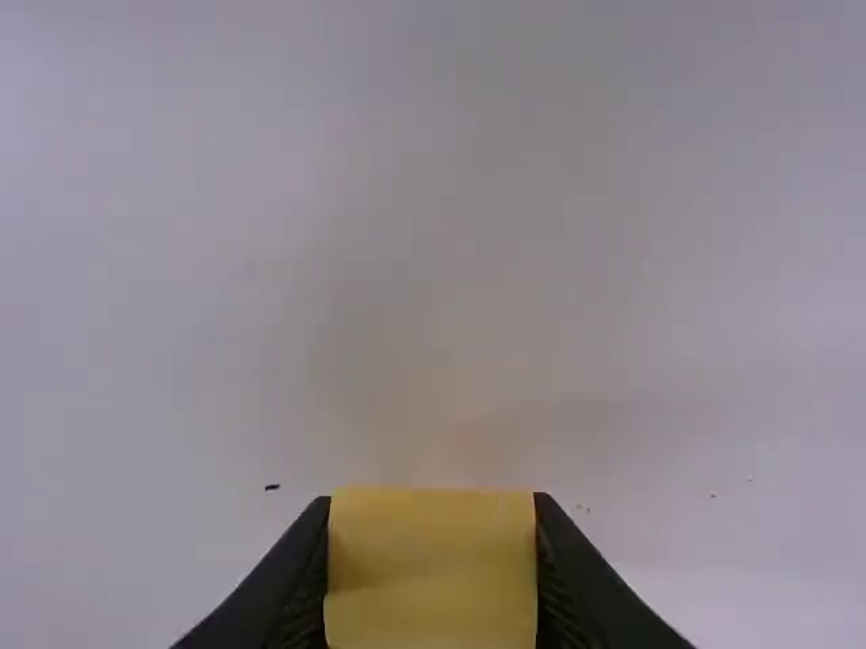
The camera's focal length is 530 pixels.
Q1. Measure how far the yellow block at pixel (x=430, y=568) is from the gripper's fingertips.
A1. Approx. 15 mm.

